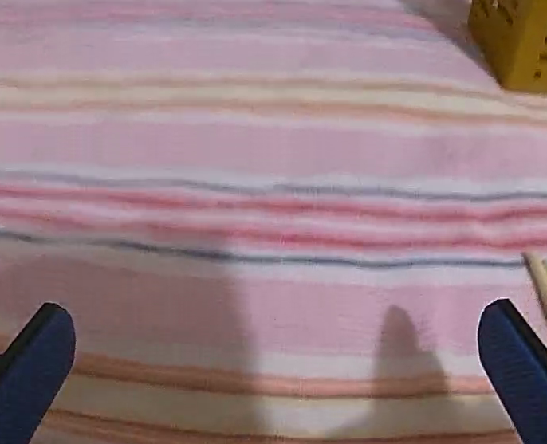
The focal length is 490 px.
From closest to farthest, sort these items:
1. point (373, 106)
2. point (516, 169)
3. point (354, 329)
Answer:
point (354, 329) → point (516, 169) → point (373, 106)

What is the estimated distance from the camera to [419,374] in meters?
0.14

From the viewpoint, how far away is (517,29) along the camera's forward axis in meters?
0.20

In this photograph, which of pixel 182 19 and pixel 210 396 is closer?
pixel 210 396

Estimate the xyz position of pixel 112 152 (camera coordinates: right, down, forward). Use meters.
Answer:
(-0.065, -0.027, 0.191)

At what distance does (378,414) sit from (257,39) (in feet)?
0.62

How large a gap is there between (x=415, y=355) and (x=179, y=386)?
7.0cm

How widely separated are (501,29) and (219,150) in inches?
6.19

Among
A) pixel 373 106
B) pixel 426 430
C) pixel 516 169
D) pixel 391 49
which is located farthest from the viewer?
pixel 391 49

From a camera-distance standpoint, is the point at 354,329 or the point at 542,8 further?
the point at 542,8

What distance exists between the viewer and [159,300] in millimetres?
152

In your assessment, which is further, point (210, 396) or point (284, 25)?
point (284, 25)

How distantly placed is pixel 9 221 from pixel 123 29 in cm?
13.5

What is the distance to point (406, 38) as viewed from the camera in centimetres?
24.4

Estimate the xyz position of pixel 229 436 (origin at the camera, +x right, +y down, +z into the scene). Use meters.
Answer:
(-0.012, 0.059, 0.126)

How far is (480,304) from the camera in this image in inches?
5.93

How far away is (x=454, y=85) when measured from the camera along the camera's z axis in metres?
0.22

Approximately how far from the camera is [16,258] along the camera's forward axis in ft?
0.52

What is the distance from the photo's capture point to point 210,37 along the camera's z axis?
0.796 feet

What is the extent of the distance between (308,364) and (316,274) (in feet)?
0.10

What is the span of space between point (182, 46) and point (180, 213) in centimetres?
10.8

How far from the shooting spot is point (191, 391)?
134 mm

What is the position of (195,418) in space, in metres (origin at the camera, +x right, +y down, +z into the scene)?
(-0.021, 0.055, 0.129)
